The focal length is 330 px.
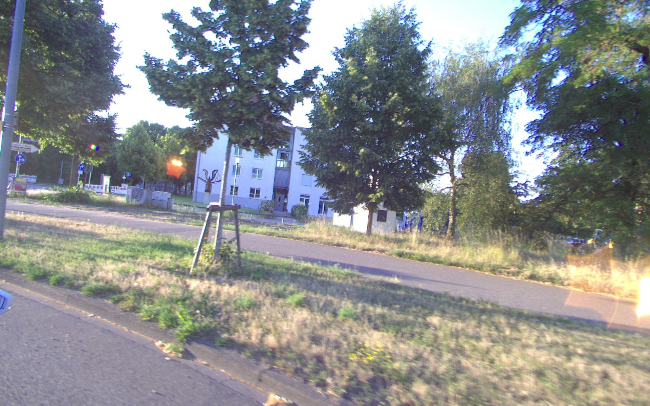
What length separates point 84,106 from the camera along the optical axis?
32.0 ft

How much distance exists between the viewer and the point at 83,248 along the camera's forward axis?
7.06m

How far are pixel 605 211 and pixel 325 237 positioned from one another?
17836 millimetres

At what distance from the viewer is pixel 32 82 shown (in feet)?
30.1

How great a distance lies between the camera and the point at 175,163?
74.4 metres

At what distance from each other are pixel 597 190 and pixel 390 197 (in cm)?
1362

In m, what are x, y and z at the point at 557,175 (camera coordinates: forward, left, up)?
(18.74, -12.96, 2.00)

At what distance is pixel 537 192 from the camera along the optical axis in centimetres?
1909

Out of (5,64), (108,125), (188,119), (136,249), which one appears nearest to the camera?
(188,119)

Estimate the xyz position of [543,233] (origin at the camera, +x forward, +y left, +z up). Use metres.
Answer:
(18.27, -11.89, -1.15)

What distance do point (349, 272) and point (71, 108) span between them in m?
8.75

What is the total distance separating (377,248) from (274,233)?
14.6ft

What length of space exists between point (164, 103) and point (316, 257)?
5.53 metres

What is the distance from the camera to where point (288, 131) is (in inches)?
258

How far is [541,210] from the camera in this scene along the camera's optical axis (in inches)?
738

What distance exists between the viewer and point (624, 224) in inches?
649

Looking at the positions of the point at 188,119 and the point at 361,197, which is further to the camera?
the point at 361,197

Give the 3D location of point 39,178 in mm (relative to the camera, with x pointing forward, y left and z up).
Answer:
(58401, 50159, 5607)

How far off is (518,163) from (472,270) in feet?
38.3

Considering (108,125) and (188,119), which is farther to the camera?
(108,125)

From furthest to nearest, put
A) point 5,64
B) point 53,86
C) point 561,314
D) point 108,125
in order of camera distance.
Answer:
point 108,125 > point 53,86 > point 5,64 > point 561,314

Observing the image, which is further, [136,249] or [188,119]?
[136,249]

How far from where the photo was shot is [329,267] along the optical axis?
8.02 m
